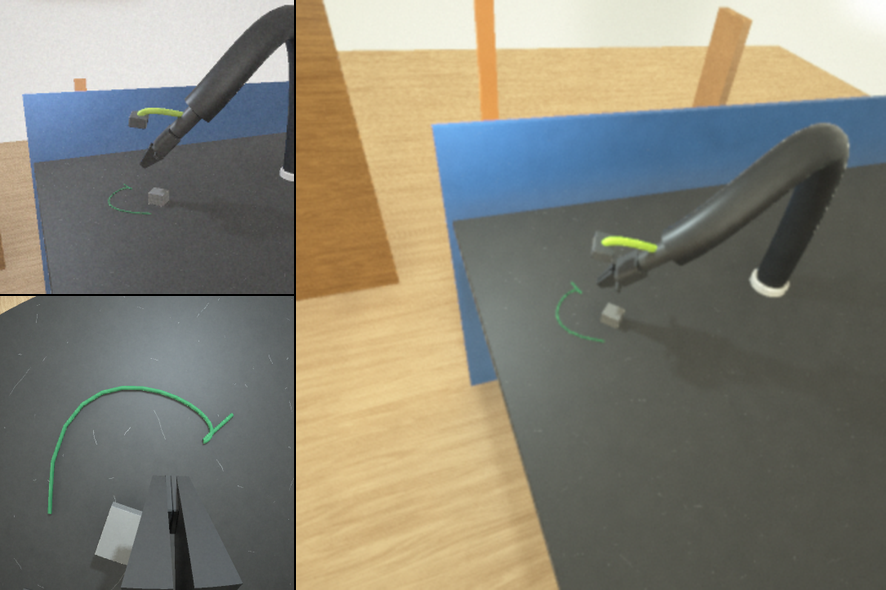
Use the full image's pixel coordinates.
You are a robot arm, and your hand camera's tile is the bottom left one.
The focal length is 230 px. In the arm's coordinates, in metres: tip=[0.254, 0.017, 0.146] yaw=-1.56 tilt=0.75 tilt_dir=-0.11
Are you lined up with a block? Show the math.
Block: at (118, 534)
Going straight down, the gripper lands at: (149, 482)
Error right in the picture ≈ -0.023 m
Error up in the picture ≈ -0.038 m
Picture right, in the arm's axes = (cos(yaw), sin(yaw)) = (cos(-1.56), sin(-1.56)) = (0.011, -1.000)
Picture up, in the arm's axes = (-sin(yaw), cos(yaw)) = (1.000, 0.011)
Move = error right · picture right + error up · picture up = -0.023 · (0.011, -1.000) + (-0.038) · (1.000, 0.011) = (-0.038, 0.023) m
Target = tip + move = (0.254, 0.017) + (-0.038, 0.023) = (0.216, 0.040) m
Distance to move = √((-0.038)² + 0.023²) = 0.044 m
Lined up (within 0.02 m)? 0.044 ≥ 0.02, so no
